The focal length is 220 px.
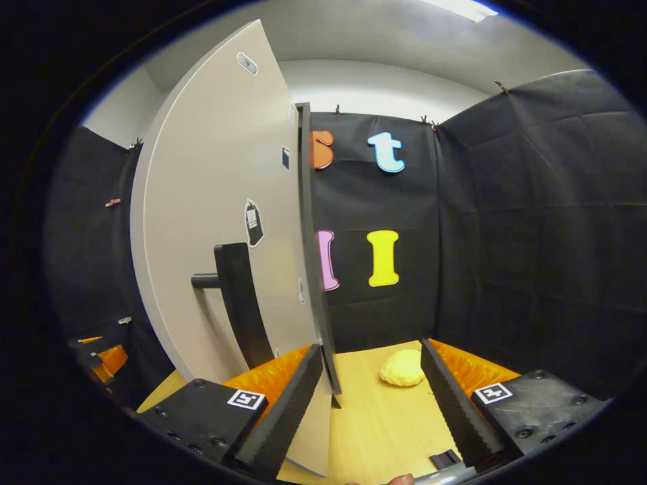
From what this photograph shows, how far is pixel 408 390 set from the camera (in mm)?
509

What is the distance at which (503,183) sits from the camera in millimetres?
616

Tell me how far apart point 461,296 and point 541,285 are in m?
0.505

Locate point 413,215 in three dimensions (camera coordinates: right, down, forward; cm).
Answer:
(49.7, -17.3, 112.0)

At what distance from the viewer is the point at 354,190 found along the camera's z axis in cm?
107.7

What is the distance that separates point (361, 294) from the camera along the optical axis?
1088mm

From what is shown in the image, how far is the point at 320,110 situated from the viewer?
1.077m

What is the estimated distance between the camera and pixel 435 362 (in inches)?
3.70

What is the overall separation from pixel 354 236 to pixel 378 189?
12.43 inches

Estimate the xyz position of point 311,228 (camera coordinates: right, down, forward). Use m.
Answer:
(-0.025, -0.032, 0.421)

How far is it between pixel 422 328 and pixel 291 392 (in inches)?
51.87

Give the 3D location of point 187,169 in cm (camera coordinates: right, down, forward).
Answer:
(-10.5, -6.1, 13.1)

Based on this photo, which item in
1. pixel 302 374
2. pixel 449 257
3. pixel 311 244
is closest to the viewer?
pixel 302 374

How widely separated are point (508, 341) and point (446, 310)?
0.488 m

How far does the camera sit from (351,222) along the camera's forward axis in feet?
3.528

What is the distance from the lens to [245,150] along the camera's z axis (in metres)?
0.221

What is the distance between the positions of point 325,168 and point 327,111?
1.531 feet

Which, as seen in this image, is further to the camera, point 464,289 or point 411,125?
point 411,125

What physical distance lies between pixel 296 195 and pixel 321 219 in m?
0.634

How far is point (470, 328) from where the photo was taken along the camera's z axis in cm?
82.0

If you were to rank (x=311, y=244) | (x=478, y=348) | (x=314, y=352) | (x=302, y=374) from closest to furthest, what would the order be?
(x=302, y=374)
(x=314, y=352)
(x=311, y=244)
(x=478, y=348)

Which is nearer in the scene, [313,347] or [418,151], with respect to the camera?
[313,347]

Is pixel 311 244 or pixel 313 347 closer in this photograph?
pixel 313 347
